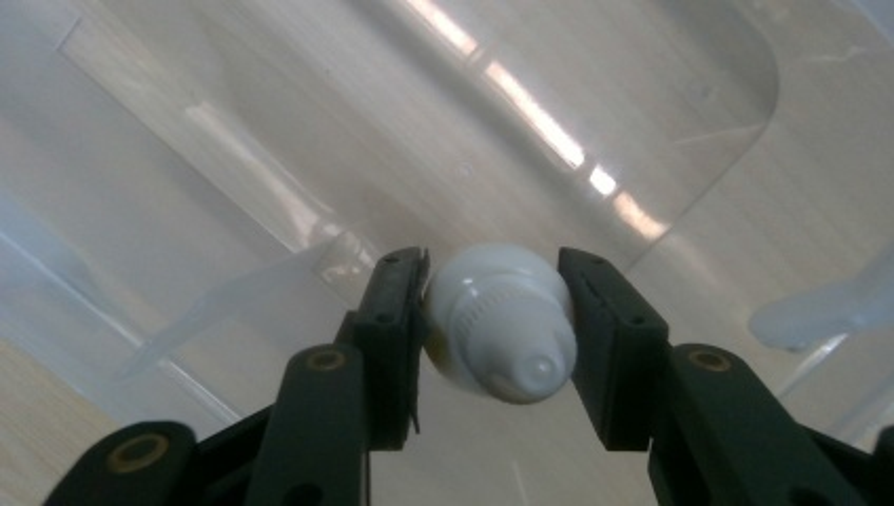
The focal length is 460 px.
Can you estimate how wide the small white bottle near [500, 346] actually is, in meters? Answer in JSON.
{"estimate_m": 0.025}
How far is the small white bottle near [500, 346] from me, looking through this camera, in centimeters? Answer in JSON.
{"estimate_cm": 7.3}
